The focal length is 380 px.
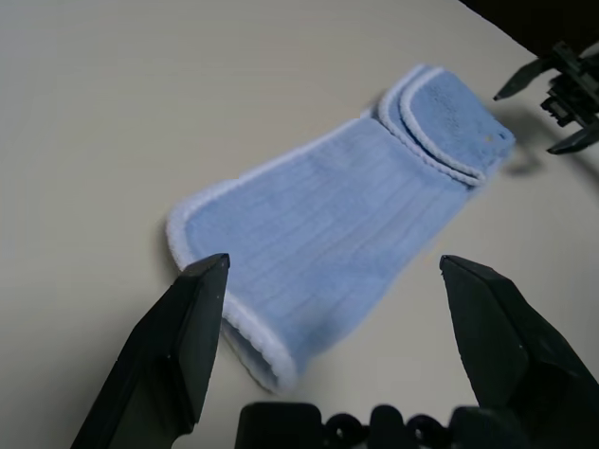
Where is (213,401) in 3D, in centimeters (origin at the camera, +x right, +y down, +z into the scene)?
(-3.4, 7.0, 14.6)

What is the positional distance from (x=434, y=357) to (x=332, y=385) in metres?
0.064

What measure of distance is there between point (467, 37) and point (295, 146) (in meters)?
0.437

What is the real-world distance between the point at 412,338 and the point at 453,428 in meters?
0.144

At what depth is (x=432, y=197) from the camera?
0.266 metres

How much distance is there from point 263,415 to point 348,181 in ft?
0.638

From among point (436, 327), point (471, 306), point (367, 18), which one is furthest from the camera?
point (367, 18)

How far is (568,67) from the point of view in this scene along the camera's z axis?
0.335 m

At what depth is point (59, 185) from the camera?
17.0 cm

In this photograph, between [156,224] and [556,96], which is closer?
[156,224]

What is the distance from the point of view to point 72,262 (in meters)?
0.154

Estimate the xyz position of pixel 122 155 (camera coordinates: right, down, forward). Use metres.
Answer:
(-0.092, -0.036, 0.193)

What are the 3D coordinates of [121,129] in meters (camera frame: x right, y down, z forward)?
(-0.097, -0.052, 0.203)

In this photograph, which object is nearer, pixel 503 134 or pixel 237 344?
pixel 237 344

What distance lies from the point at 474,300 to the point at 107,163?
0.176 metres

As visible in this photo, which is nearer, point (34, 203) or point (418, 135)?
point (34, 203)

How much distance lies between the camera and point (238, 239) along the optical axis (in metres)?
0.188

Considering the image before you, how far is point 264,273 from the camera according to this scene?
18.3cm

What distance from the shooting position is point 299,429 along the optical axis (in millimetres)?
61

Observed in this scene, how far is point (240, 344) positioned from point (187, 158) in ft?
0.354

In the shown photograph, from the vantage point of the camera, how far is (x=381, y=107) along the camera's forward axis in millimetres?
294

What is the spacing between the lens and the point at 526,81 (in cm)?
35.3

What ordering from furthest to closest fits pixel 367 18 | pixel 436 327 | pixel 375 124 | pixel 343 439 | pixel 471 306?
pixel 367 18 > pixel 375 124 > pixel 436 327 > pixel 471 306 > pixel 343 439
